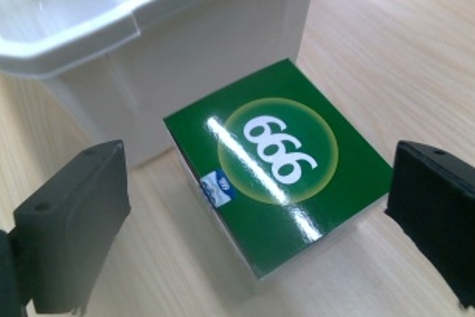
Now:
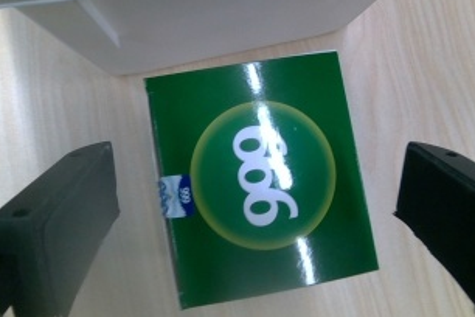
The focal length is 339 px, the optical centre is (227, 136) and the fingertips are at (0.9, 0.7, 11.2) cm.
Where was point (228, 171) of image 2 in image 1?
[250, 153]
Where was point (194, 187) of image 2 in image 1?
[228, 174]
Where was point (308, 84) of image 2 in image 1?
[281, 82]
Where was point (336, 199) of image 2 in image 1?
[340, 145]
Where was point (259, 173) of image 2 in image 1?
[273, 146]
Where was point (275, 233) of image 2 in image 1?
[306, 184]
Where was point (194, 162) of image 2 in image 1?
[221, 157]
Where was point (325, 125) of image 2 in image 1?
[307, 102]
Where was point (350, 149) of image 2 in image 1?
[334, 112]
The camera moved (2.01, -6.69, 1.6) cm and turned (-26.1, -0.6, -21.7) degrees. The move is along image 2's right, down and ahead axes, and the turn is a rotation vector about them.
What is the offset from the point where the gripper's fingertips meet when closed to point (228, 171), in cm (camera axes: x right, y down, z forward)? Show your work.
In image 1: (250, 153)
Lens distortion: small
With the camera's turn undone = (250, 153) rotated by (26.1, 0.6, 21.7) degrees = (278, 4)
Shift in y = 4 - 171 = -167 px
Pixels from centre = 4 - 136 = -132 px
Depth = (focal length * move down - pixels from centre * move ahead) / shift = (339 * (-6.69) - (-132) * 1.6) / (-167) = (-2267.91 - (-211.2)) / (-167) = -2056.71 / (-167) = 12.3 cm
Right of the camera = (x - centre x) * depth / focal length = (228 - 227) * 12.3 / 339 = 0.0 cm
Down from the camera = (y - centre y) * depth / focal length = (171 - 136) * 12.3 / 339 = 1.3 cm
Offset = (right, down, depth) - fingertips = (0.0, 1.3, 12.3) - (0.9, 0.7, 11.2) = (-0.9, 0.6, 1.1) cm
Would closing now pinch that exact spot? maybe
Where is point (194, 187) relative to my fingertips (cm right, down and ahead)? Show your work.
In image 1: (228, 174)
Lens distortion: small
With the camera's turn undone = (228, 174) rotated by (26.1, 0.6, 21.7) degrees = (247, 17)
Shift in y = 17 - 187 = -170 px
Pixels from centre = 17 - 136 = -119 px
Depth = (focal length * move down - pixels from centre * move ahead) / shift = (339 * (-6.69) - (-119) * 1.6) / (-170) = (-2267.91 - (-190.4)) / (-170) = -2077.51 / (-170) = 12.2 cm
Right of the camera = (x - centre x) * depth / focal length = (194 - 227) * 12.2 / 339 = -1.2 cm
Down from the camera = (y - centre y) * depth / focal length = (187 - 136) * 12.2 / 339 = 1.8 cm
Offset = (right, down, depth) - fingertips = (-1.2, 1.8, 12.2) - (0.9, 0.7, 11.2) = (-2.1, 1.1, 1.0) cm
Would closing now pinch that exact spot? maybe
